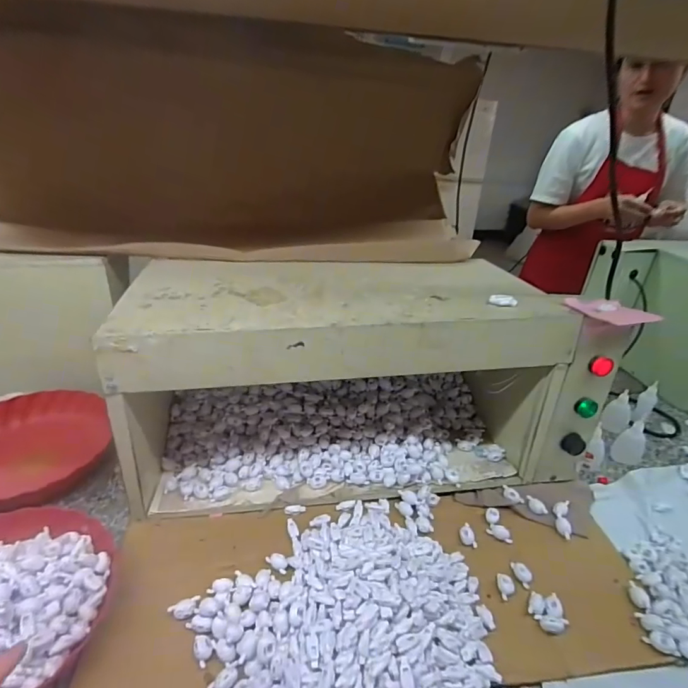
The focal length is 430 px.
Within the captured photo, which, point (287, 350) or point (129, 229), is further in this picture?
point (129, 229)

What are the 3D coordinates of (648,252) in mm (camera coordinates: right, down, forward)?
(727, -218, 1033)

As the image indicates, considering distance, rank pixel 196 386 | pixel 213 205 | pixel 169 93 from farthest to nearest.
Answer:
pixel 213 205 > pixel 169 93 > pixel 196 386

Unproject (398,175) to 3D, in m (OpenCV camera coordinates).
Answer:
(0.114, -0.350, 0.900)

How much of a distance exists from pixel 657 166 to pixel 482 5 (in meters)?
1.038

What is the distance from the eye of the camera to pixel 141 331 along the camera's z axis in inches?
18.97

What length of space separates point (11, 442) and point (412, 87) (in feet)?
3.088

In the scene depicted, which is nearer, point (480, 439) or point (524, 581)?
point (524, 581)

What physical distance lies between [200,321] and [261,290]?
0.402 feet

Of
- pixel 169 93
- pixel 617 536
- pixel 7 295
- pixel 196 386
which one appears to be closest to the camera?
pixel 196 386

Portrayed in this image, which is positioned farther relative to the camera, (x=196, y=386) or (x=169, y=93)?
(x=169, y=93)

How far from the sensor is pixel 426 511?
24.39 inches

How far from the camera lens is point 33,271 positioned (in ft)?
2.345

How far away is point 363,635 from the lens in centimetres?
43.5

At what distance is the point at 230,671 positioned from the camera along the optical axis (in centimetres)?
43.2

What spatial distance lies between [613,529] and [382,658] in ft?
1.324

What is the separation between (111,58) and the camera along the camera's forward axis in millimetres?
734

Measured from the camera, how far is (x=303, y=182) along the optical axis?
0.917 metres

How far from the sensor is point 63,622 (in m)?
0.446

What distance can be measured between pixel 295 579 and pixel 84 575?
237mm

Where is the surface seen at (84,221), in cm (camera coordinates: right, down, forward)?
(-49.6, -23.3, 82.6)

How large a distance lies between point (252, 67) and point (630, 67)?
42.51 inches

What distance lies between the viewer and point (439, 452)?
2.280 ft
